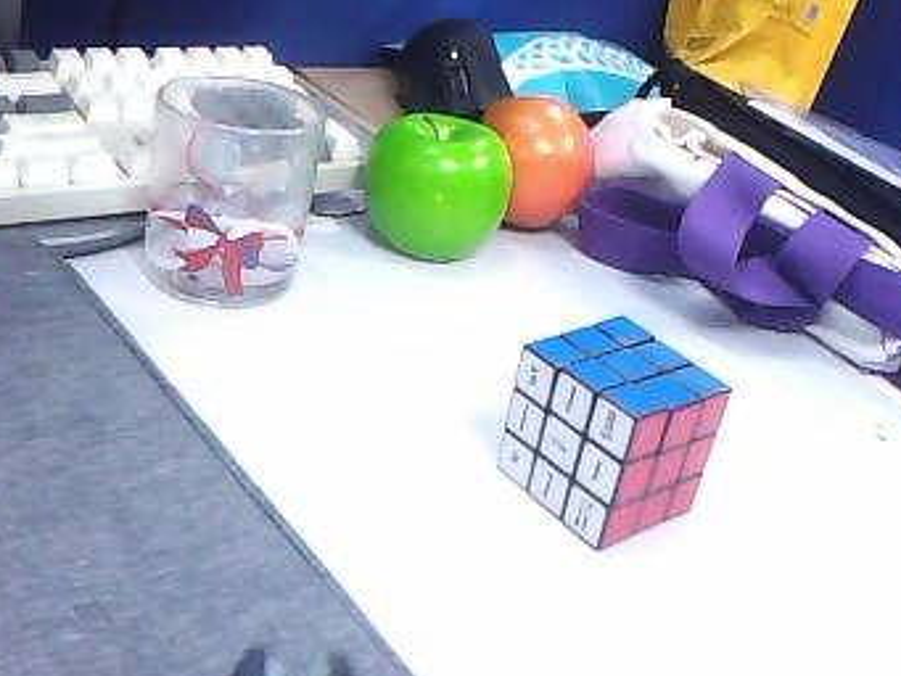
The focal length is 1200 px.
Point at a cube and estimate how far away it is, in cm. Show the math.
Pixel: (611, 426)
Edge pixels: (518, 371), (696, 489)
Size in the image = sqrt((696 - 518)**2 + (489 - 371)**2) = 214 px
True size ~ 8.2 cm
Distance = focal length * true size / size in the image = 1200 * 8.2 / 214 = 46.0 cm
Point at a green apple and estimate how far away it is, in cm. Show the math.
Pixel: (439, 175)
Edge pixels: (438, 114), (438, 260)
Size in the image = 260 - 114 = 146 px
True size ~ 7.9 cm
Distance = focal length * true size / size in the image = 1200 * 7.9 / 146 = 64.9 cm
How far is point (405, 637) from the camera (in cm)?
37.9
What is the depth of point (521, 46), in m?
0.836
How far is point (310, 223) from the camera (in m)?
0.666
